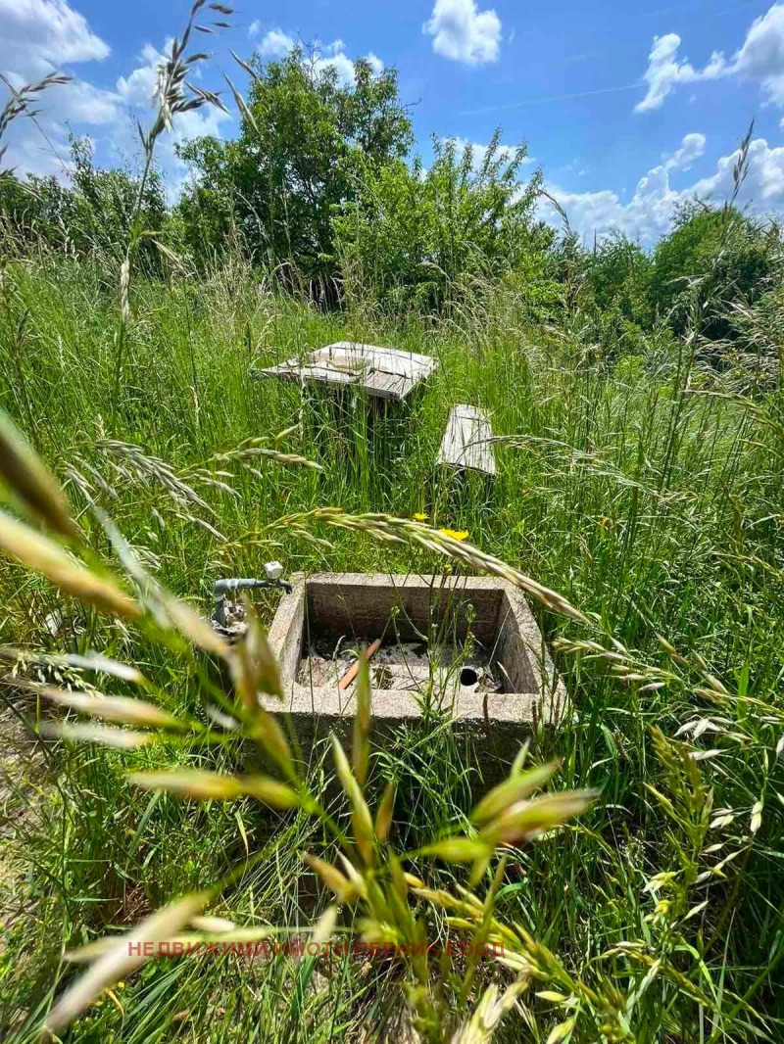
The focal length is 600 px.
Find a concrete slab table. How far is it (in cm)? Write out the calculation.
Position in the image: (357, 369)
Edge pixels: (252, 372), (434, 369)
Size in pixels = √((434 − 252)² + (372 − 369)²) = 182 px
Real size ≈ 79.6 cm
Depth = focal length × real size / size in pixels = 600 × 79.6 / 182 = 262.4 cm
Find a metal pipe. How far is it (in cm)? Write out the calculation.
Position in the image: (240, 587)
Edge pixels: (215, 600), (287, 581)
Size in pixels = √((287 − 215)² + (600 − 581)²) = 74 px
Real size ≈ 20.4 cm
Depth = focal length × real size / size in pixels = 600 × 20.4 / 74 = 165.4 cm
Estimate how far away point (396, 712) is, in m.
1.449
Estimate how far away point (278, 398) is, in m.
2.602
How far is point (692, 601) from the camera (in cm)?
165.1
